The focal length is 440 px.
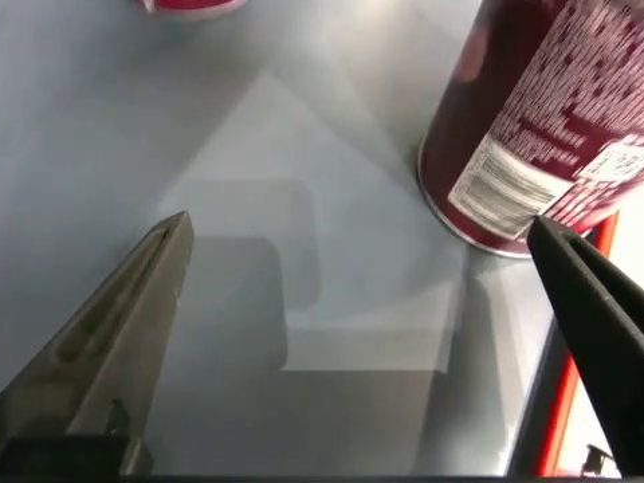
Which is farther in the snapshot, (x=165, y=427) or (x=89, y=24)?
(x=89, y=24)

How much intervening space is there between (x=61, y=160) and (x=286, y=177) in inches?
3.12

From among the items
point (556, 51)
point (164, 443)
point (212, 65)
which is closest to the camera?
point (556, 51)

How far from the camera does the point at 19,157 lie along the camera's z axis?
0.16 metres

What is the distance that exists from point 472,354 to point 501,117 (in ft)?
0.22

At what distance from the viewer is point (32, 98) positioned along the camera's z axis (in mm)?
166

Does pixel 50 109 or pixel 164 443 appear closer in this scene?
pixel 164 443

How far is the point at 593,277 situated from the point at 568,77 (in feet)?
0.14

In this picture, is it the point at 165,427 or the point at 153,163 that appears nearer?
the point at 165,427

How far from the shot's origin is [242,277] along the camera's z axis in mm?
138

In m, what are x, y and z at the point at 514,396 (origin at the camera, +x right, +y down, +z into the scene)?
(0.057, 0.046, 0.127)

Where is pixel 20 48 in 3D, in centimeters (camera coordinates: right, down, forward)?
(-11.8, -7.6, 17.5)

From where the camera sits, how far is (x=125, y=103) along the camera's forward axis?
0.17 m

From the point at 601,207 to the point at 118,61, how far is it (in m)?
0.17

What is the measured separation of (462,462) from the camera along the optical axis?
118mm

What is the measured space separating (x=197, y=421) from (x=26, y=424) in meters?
0.06

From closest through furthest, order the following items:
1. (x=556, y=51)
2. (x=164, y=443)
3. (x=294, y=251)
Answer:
(x=556, y=51) → (x=164, y=443) → (x=294, y=251)

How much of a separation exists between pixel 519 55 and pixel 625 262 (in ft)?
0.31

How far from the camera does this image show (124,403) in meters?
0.08

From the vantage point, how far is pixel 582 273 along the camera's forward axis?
98 mm

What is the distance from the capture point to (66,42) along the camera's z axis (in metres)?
0.18

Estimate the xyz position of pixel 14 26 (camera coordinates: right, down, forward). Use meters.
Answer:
(-0.124, -0.087, 0.180)

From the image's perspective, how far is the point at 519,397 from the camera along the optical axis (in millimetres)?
127
